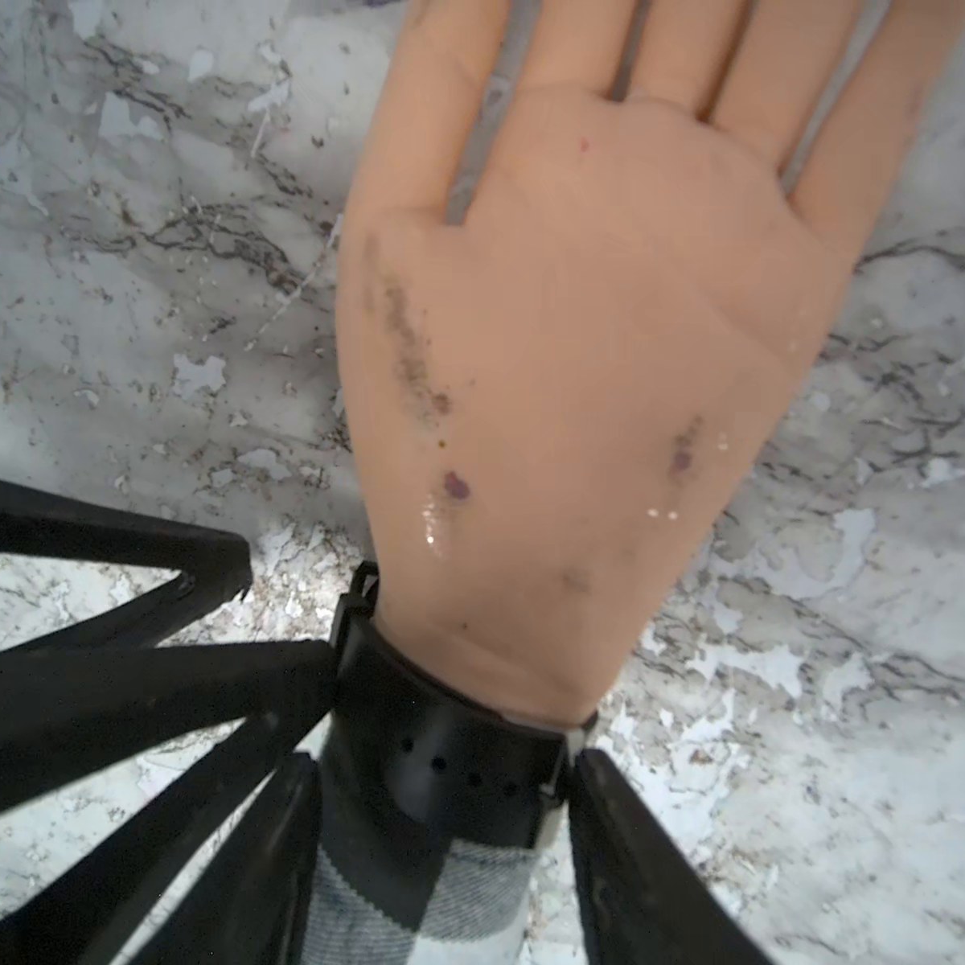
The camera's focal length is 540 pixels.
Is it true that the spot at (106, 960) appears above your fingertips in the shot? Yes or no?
No
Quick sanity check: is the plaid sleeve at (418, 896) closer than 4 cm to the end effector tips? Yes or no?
Yes
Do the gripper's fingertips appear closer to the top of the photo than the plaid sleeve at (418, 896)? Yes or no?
Yes
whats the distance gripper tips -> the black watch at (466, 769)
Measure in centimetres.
About 0.7 cm
